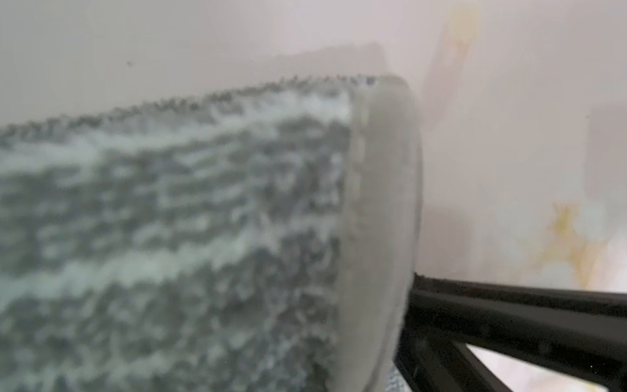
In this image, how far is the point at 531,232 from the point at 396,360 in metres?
0.071

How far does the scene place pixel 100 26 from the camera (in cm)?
9.6

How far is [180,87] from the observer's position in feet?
0.336

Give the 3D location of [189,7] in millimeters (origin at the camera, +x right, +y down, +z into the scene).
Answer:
(-25, -37, 101)

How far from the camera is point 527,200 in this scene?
0.473 feet

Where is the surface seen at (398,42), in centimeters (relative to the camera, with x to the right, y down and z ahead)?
(2.3, -3.8, 11.9)

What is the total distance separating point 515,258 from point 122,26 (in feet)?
0.429

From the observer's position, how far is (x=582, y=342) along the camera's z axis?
0.253 feet

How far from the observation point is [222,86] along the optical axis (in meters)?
0.105

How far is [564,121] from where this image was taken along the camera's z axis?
5.70 inches

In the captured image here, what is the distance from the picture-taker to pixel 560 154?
14.6cm

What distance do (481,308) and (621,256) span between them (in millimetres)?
114

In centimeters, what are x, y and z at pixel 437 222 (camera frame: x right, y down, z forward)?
(3.9, 0.8, 13.2)

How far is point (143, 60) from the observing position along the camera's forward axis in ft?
0.326

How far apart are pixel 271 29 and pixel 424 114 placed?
0.047m

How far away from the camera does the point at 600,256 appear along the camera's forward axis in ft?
0.534

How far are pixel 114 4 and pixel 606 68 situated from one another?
15.2 centimetres

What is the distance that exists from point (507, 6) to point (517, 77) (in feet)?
0.064
